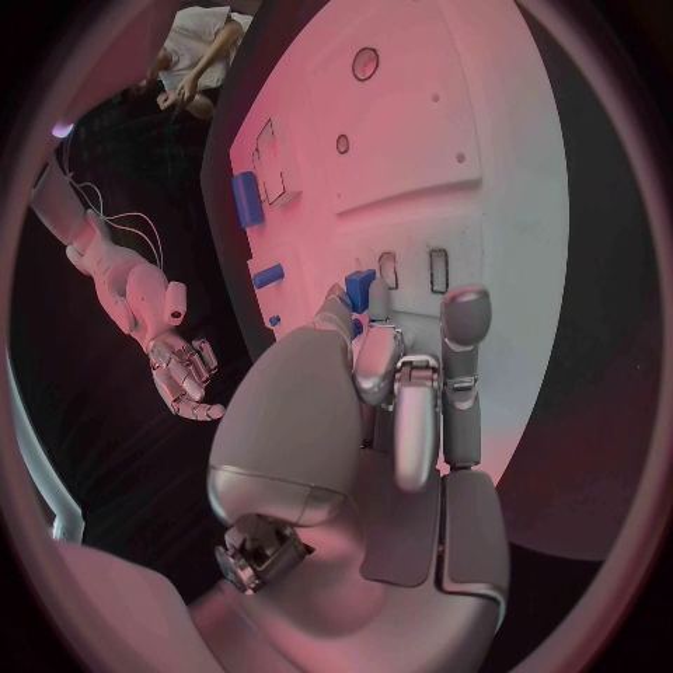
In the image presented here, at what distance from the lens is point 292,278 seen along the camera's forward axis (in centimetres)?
21.0

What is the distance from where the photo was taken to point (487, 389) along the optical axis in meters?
0.111

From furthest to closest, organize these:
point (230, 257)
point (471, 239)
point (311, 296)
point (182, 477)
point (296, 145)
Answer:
point (182, 477) → point (230, 257) → point (311, 296) → point (296, 145) → point (471, 239)

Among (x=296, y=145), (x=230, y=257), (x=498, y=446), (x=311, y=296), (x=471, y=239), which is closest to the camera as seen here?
(x=471, y=239)

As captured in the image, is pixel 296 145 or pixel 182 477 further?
pixel 182 477

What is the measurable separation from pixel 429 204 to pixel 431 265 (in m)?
0.031

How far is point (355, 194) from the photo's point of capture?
12.4 centimetres

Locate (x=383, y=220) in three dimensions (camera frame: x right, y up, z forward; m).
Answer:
(0.031, 0.066, 0.124)

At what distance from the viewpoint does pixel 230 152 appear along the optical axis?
9.29 inches

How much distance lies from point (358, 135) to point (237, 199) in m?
0.175

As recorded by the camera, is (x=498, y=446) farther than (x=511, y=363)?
Yes

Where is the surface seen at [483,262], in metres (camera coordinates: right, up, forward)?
(0.082, 0.034, 0.089)

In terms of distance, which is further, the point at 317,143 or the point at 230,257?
the point at 230,257

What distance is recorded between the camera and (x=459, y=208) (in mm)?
87

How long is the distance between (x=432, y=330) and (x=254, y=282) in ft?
0.601

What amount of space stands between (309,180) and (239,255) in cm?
24.7

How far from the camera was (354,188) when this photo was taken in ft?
0.403

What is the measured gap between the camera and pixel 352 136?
107mm

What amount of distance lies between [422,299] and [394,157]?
7.5 cm

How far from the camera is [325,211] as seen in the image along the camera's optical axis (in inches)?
6.14

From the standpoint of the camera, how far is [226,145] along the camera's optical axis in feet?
0.804

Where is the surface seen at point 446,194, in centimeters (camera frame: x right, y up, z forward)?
(6.1, 6.6, 8.9)
